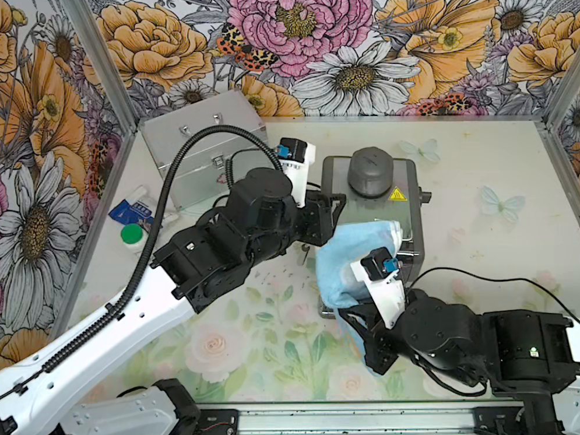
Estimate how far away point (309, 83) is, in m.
1.187
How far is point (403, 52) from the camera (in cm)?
110.4
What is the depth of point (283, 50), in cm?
110.3
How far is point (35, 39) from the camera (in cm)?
86.9
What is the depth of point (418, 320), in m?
0.462
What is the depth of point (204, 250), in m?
0.495
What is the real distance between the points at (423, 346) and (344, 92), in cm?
85.9
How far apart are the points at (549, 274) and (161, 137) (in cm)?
89.7
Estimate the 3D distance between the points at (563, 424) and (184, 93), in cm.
108.3
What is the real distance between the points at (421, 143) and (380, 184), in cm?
48.9
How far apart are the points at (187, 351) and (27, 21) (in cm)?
70.1
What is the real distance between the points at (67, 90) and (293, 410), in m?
0.815
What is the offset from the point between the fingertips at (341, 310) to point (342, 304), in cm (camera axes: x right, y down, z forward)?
0.0, -1.9, -3.3
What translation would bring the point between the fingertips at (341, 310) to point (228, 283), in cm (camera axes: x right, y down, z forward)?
-13.2, -7.8, -14.2
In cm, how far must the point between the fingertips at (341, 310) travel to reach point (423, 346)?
21.0
